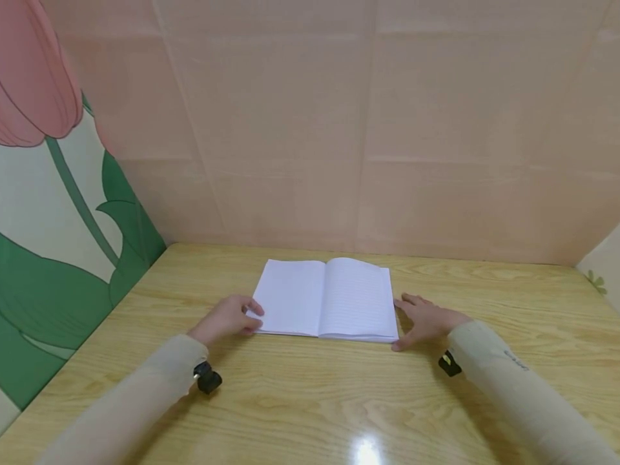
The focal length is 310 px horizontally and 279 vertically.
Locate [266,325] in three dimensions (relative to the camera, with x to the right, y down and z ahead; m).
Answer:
(-0.080, 0.192, 0.572)

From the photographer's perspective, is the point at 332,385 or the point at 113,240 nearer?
the point at 332,385

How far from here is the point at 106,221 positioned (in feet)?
1.975

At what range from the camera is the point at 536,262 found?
72.9 cm

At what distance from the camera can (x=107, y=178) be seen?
1.977ft

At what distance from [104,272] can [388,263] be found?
0.598 metres

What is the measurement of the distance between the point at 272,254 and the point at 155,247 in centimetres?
29.5

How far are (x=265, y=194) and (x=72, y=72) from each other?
390 millimetres

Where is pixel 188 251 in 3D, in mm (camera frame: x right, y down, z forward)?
(-308, 53, 787)

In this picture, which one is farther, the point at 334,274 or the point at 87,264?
the point at 334,274

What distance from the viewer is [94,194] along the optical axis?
57.5 centimetres

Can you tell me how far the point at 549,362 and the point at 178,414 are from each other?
1.979ft

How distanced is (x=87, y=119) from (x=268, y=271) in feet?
1.524

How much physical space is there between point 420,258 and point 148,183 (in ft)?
2.161

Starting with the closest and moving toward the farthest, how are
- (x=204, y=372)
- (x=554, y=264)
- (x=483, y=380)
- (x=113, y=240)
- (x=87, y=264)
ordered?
(x=483, y=380)
(x=204, y=372)
(x=87, y=264)
(x=113, y=240)
(x=554, y=264)

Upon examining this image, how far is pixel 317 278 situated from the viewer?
26.63 inches

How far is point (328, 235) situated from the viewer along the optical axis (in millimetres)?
729

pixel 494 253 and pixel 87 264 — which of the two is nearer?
pixel 87 264

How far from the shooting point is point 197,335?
0.452 meters

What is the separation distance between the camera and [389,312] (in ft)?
1.965

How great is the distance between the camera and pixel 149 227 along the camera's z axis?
75.4 centimetres

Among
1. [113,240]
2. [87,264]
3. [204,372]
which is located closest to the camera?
[204,372]

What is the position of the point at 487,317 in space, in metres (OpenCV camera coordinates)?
(0.343, 0.184, 0.586)
